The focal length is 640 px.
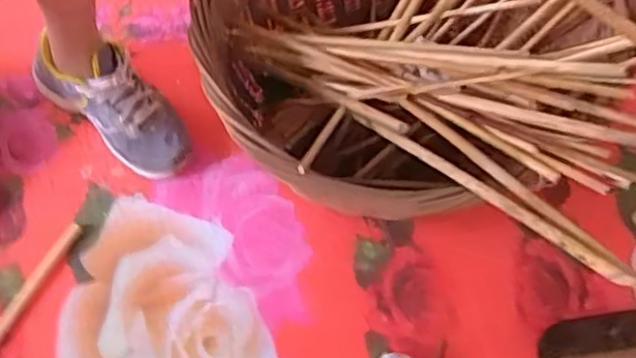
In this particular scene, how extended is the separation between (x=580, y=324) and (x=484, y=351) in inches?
4.26

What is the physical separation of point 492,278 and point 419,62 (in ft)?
1.051

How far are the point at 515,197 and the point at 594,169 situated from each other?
0.066 metres

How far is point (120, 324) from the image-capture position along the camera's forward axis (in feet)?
2.327

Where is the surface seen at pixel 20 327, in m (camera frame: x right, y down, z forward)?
(-0.344, 0.172, 0.679)

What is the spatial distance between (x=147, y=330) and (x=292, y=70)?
33.5 cm

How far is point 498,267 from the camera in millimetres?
852

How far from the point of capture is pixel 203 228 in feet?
2.531

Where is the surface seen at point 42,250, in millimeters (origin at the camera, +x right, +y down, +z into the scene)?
(-334, 87, 724)

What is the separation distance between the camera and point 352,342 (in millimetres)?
755

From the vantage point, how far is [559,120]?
595 millimetres

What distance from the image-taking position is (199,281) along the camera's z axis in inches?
29.18

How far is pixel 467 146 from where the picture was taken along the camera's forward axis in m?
0.604

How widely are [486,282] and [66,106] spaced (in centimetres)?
58.3

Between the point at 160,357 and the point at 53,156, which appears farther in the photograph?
the point at 53,156

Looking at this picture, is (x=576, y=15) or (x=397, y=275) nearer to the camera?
(x=576, y=15)

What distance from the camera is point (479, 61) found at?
645 mm

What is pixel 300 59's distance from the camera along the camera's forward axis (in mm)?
698

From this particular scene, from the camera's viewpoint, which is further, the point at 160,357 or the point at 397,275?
the point at 397,275

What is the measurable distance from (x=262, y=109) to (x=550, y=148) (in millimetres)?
329

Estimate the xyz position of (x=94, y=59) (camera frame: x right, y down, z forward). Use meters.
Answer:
(-0.264, -0.141, 0.723)
